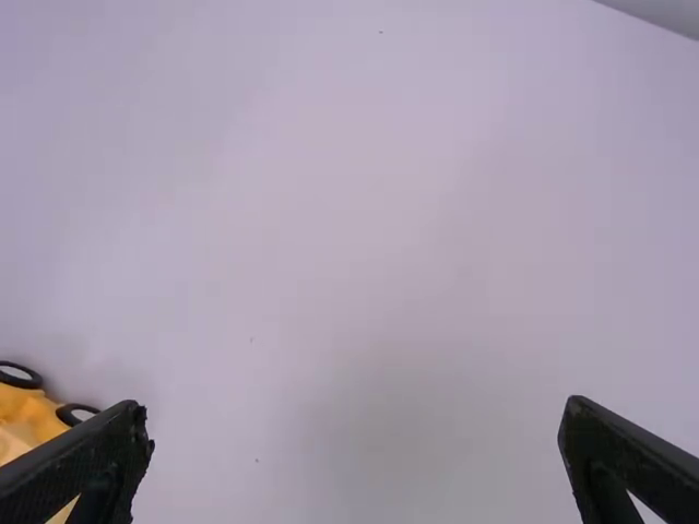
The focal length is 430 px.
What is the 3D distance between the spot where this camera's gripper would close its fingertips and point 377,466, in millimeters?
143

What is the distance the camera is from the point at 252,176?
262 mm

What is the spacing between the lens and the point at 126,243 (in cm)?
25.3

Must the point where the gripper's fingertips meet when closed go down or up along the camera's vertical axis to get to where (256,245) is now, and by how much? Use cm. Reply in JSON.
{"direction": "up", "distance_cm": 4.8}

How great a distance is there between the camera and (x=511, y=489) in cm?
21.6

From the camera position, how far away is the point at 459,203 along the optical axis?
10.06 inches

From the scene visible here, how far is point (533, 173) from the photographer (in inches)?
10.23

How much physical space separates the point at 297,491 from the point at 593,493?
0.170 meters

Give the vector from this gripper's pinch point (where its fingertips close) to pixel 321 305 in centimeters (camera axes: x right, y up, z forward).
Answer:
(-1.7, 1.3, 14.7)

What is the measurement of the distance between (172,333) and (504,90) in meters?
0.253

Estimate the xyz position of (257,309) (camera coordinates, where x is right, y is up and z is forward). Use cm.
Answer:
(-5.3, -2.4, 24.1)

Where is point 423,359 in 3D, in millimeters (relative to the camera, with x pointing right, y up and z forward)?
(39, -50, 233)

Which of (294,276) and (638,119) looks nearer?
(294,276)

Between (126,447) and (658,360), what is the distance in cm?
25.7

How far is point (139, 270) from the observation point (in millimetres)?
248

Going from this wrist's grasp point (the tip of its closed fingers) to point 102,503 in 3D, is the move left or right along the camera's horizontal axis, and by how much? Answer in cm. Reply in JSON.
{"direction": "left", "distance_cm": 4.9}

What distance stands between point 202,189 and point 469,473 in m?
0.219

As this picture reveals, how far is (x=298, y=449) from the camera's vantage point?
0.223m

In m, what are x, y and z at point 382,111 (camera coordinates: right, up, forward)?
(0.020, 0.099, 0.272)

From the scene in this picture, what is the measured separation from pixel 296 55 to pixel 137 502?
28.1 cm

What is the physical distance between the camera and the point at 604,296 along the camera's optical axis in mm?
240

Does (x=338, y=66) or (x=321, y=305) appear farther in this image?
(x=338, y=66)

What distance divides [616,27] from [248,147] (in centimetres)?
25.9

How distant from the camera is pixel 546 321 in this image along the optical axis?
0.237 metres

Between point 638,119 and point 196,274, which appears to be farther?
point 638,119
